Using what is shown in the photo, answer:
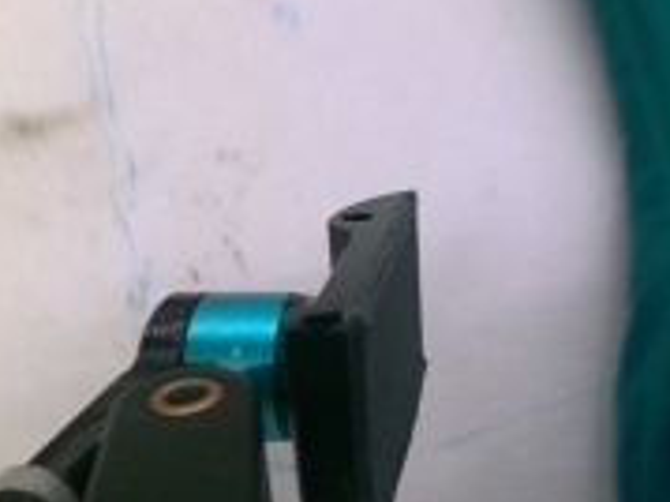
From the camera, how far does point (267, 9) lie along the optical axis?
16.6 centimetres

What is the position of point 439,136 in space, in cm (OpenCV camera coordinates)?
(1.9, -2.0, 14.6)

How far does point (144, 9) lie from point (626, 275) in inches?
4.19

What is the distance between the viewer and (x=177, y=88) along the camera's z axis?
0.16 meters

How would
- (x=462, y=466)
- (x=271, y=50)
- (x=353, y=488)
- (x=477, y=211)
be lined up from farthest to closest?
(x=271, y=50), (x=477, y=211), (x=462, y=466), (x=353, y=488)

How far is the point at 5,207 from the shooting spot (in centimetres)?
15.0

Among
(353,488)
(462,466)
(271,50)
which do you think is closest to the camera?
(353,488)

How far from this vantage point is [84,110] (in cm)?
15.8

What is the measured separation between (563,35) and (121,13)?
8.6cm

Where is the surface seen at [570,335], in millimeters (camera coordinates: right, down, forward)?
(37, 13, 123)

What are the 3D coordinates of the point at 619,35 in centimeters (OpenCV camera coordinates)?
(5.1, -3.9, 14.1)

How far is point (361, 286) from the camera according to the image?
0.266 ft

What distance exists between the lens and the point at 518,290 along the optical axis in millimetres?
129

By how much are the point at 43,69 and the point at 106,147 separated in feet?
0.08

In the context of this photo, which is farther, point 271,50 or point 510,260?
point 271,50

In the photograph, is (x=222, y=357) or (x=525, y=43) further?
(x=525, y=43)

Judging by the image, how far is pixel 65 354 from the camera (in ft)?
0.44

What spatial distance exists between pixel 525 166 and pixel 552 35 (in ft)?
0.10

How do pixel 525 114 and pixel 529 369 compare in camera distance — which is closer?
pixel 529 369

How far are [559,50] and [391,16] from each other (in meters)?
0.03

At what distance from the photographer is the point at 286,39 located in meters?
0.16

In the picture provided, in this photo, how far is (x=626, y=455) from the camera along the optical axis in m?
0.11
